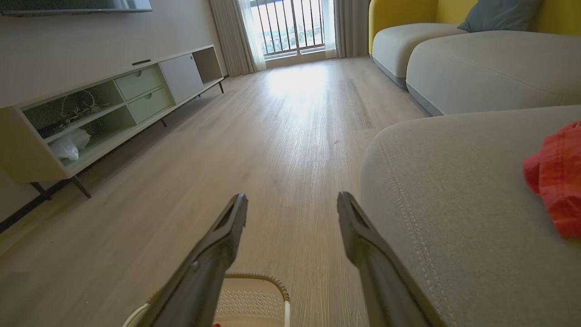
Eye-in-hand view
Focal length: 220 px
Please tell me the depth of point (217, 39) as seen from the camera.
3.08 meters.
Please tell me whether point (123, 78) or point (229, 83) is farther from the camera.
The farther one is point (229, 83).
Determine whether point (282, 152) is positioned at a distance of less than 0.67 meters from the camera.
No
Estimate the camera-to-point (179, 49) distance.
Maybe 2.31 meters.
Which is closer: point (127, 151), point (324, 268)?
Point (324, 268) is closer to the camera.
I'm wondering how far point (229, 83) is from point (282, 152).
Roughly 2.25 meters in a straight line.
